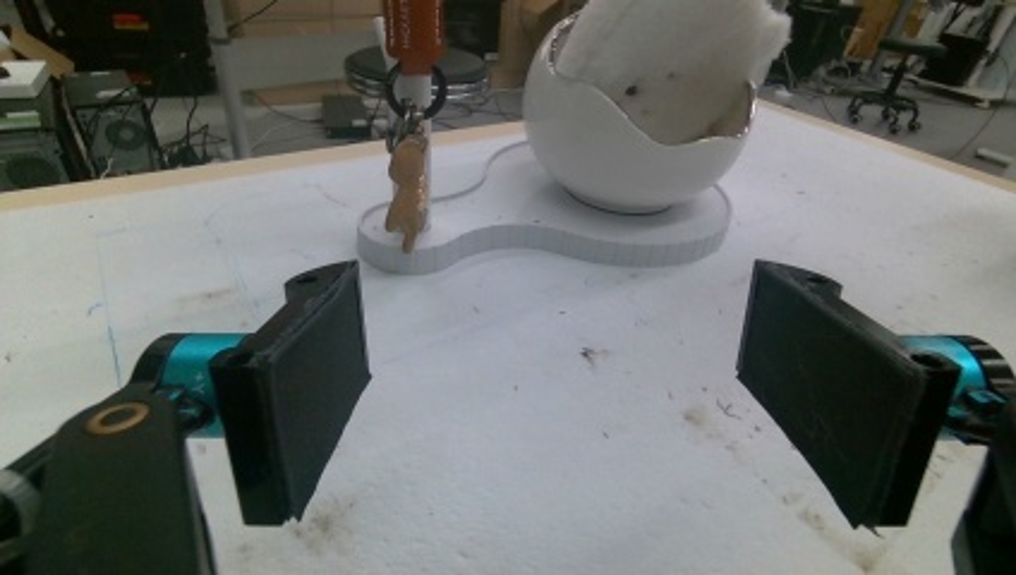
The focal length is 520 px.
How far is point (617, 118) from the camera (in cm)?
26.0
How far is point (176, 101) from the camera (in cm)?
221.8
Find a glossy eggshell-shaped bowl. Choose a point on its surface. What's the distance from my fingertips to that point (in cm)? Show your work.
Where the fingertips would meet: at (555, 316), depth ~ 11.2 cm
Glossy eggshell-shaped bowl: at (629, 173), depth ~ 27.9 cm
Ahead = object depth - fingertip depth = 27.9 - 11.2 = 16.7 cm
Right of the fingertips ~ 5.6 cm
Down from the fingertips ~ -6.7 cm
Straight-line distance = sqrt(ahead**2 + right**2 + down**2) = sqrt(16.7**2 + 5.6**2 + (-6.7)**2) = 18.8 cm
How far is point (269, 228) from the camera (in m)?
0.29
